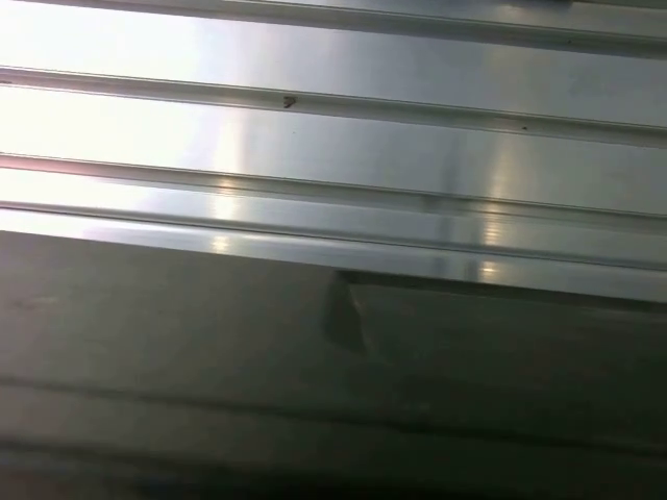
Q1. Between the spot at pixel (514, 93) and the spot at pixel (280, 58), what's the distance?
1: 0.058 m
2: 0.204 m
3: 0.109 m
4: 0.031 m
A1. 3

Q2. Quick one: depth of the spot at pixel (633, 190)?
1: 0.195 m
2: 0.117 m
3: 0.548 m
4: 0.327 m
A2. 1

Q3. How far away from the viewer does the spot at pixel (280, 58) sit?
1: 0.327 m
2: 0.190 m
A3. 2

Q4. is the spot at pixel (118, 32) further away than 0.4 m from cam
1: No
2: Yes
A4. 1

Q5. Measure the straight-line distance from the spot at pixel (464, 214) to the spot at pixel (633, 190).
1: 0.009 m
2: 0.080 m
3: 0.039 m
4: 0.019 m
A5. 2

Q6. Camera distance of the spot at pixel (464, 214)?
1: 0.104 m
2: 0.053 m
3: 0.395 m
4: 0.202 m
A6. 4

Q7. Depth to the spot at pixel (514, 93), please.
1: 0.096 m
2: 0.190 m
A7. 2

